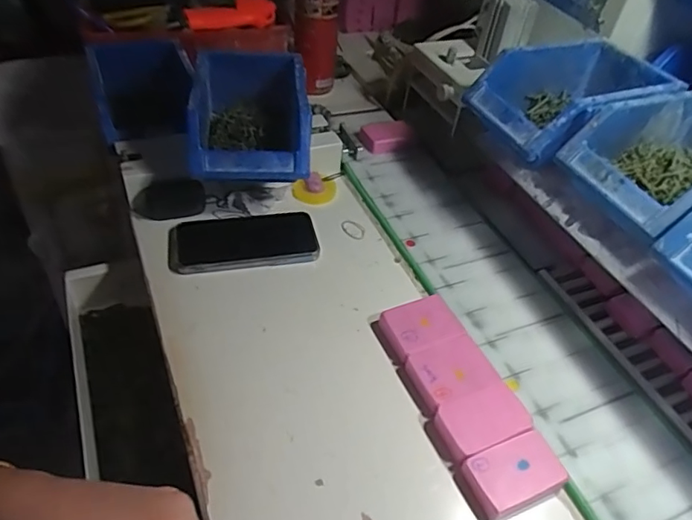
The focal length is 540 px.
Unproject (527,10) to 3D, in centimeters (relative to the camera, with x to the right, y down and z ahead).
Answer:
(22.1, -30.4, 65.6)

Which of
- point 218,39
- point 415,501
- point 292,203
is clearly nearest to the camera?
point 415,501

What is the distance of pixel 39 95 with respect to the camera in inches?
35.01

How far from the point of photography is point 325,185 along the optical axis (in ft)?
2.132

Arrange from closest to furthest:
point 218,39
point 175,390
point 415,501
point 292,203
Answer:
point 415,501 < point 175,390 < point 292,203 < point 218,39

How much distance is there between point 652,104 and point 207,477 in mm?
502

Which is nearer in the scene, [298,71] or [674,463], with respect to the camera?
[674,463]

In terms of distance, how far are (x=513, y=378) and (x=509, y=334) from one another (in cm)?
5.0

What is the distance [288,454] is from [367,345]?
0.125m

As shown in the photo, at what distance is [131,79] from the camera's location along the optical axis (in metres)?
0.742

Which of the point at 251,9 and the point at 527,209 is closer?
the point at 527,209

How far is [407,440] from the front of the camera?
43.6 centimetres

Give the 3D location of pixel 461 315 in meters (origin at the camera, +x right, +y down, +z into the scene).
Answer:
(0.114, 0.055, 0.531)

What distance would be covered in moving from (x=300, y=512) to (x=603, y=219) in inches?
14.10

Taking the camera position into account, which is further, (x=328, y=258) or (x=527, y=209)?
(x=527, y=209)

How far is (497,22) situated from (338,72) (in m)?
0.323

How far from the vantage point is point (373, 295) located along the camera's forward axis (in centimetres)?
54.0

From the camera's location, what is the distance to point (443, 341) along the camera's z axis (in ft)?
1.614

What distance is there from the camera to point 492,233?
62.8 centimetres

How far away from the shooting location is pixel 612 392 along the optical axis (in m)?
0.482

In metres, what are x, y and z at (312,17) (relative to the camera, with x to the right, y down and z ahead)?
(-0.048, -0.349, 0.778)

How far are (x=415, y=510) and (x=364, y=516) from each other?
3.9 centimetres

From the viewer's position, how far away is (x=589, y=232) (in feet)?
1.586
